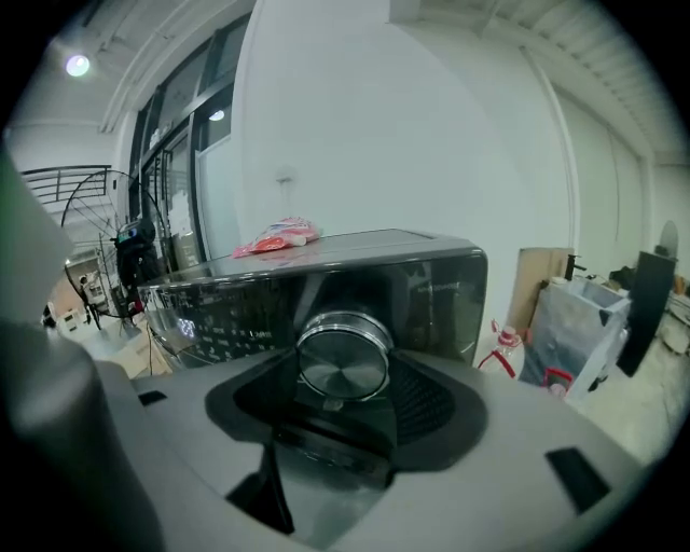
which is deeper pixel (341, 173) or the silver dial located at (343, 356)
Pixel (341, 173) is further away.
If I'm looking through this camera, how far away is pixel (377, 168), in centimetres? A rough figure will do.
Roughly 70 cm from the viewpoint.
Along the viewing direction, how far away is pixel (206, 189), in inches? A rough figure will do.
49 in from the camera.
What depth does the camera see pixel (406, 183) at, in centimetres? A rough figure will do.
70 cm from the camera.
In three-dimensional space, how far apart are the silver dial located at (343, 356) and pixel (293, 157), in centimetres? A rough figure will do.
About 99 cm, straight-line.
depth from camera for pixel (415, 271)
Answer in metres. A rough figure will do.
The depth is 0.09 m.
